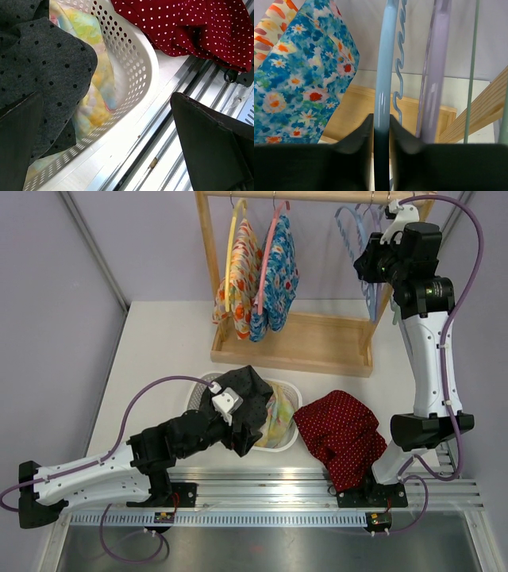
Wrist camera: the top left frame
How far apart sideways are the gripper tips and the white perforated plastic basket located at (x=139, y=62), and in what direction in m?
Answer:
0.042 metres to the right
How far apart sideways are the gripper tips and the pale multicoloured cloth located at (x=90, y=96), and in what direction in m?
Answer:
0.027 metres to the left
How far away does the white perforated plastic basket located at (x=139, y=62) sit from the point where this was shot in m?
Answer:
0.318 metres
